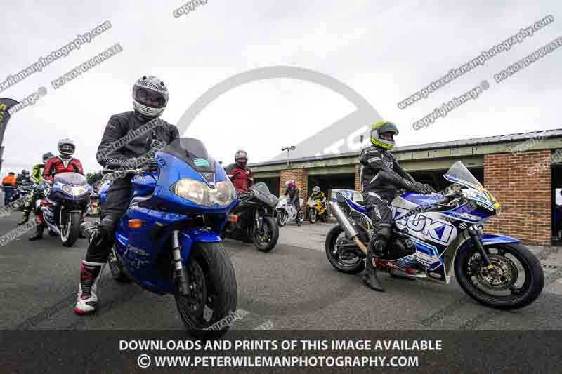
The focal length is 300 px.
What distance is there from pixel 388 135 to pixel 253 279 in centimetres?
241

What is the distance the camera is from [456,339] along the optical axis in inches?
82.7

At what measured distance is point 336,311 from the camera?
259 cm

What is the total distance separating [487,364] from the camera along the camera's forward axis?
1.77 metres

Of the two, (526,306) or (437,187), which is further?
(437,187)

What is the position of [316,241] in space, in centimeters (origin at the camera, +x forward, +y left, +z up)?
(720, -84, -129)

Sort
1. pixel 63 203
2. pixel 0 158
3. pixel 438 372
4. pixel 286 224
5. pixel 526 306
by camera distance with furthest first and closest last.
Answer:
pixel 286 224 > pixel 0 158 > pixel 63 203 > pixel 526 306 > pixel 438 372

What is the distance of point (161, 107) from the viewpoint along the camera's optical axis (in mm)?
2742

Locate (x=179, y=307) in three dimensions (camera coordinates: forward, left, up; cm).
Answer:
(205, 68, -81)

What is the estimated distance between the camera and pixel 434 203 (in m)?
3.28

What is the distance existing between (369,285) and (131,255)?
2463 millimetres

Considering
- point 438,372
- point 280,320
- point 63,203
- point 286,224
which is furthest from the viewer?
point 286,224

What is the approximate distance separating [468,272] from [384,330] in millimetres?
1347

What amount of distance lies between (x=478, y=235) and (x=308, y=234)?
6.08 metres

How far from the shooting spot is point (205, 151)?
2.15 metres

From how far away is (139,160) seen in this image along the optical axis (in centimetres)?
238

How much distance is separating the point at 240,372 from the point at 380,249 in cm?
219

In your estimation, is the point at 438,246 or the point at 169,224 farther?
the point at 438,246

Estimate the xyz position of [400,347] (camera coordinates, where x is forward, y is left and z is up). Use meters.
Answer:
(1.95, -0.76, -1.03)

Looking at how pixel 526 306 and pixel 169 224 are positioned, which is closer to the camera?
pixel 169 224

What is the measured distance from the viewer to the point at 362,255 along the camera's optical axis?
3.73 meters

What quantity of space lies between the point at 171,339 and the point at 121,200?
117 cm

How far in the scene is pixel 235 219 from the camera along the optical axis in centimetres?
214
